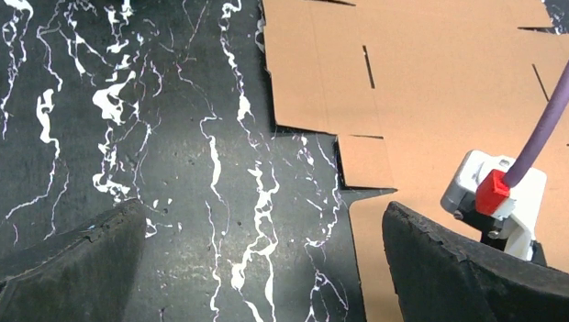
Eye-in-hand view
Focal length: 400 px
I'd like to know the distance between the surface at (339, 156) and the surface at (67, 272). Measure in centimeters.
approx. 32.9cm
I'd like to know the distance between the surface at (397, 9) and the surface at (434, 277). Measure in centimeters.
approx. 48.1cm
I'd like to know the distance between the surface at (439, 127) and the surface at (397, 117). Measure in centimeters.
approx. 5.2cm
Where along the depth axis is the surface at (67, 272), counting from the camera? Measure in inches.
approx. 3.5in
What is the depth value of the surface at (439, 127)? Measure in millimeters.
approx. 453mm
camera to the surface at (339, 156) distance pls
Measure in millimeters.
approx. 400mm
